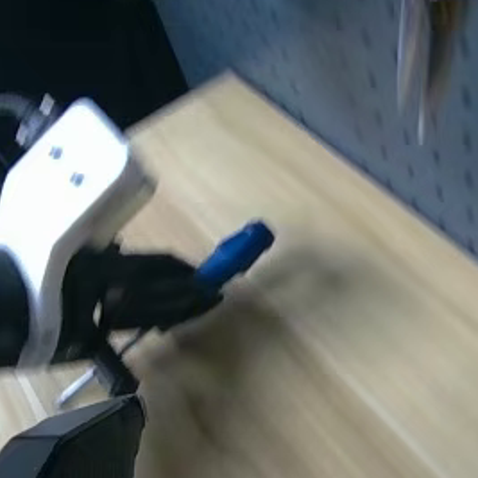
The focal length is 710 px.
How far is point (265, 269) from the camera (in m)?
0.417
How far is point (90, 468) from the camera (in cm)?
8.6
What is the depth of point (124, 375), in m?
0.343
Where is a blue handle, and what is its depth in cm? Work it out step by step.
Position in the image: (242, 247)
Edge pixels: (207, 283), (266, 223)
Size in pixels = √((266 − 207)² + (283 − 223)²) = 84 px
True size ≈ 4.6 cm
Distance from the camera = focal length × true size ÷ size in pixels = 710 × 4.6 ÷ 84 = 38.9 cm
